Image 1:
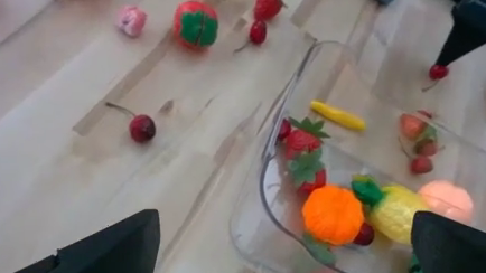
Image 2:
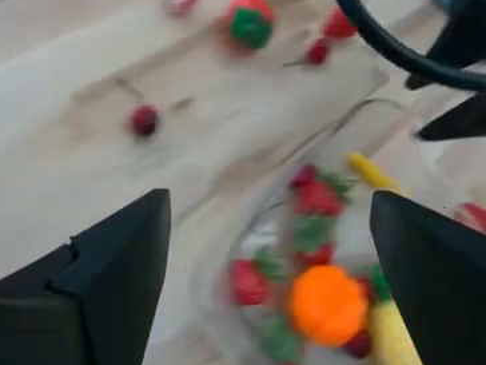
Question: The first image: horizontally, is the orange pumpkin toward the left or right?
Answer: right

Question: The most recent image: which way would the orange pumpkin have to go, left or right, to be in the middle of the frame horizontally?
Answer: left

